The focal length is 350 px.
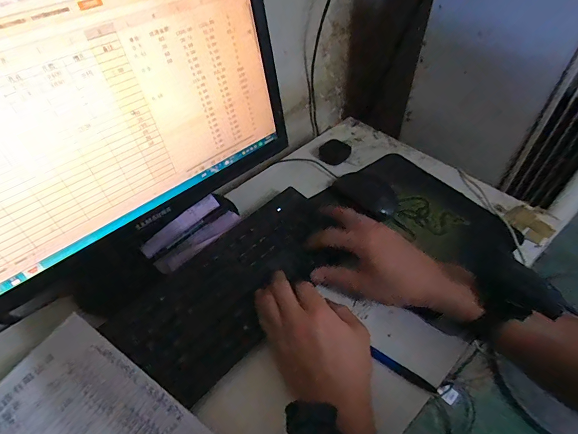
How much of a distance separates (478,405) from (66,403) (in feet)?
3.484

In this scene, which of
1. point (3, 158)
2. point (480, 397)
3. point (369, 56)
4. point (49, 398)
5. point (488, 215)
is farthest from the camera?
point (480, 397)

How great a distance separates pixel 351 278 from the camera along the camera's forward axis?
1.313 ft

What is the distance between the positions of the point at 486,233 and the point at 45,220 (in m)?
0.531

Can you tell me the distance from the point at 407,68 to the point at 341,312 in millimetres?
630

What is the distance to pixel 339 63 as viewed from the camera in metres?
0.748

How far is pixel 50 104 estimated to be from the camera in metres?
0.314

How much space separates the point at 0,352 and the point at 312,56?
638 millimetres

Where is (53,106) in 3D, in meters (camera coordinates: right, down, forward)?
(-0.210, -0.098, 0.316)

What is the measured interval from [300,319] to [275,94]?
29.6 cm

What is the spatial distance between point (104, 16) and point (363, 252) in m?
0.343

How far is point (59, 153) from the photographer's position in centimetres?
33.4

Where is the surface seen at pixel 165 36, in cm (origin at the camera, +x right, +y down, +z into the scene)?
(-12.5, -18.2, 35.8)

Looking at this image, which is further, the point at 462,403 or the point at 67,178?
the point at 462,403

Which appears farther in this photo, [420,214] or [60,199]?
[420,214]

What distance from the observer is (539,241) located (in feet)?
1.617

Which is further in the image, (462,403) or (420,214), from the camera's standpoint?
(462,403)

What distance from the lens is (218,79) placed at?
41.4 centimetres

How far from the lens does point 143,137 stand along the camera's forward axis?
381 millimetres

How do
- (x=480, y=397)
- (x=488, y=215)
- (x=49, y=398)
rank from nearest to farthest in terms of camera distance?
(x=49, y=398), (x=488, y=215), (x=480, y=397)

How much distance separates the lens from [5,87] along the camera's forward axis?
29.0 cm

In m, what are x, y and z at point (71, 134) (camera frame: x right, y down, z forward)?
(-0.205, -0.078, 0.334)

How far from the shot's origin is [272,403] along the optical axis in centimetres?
37.4
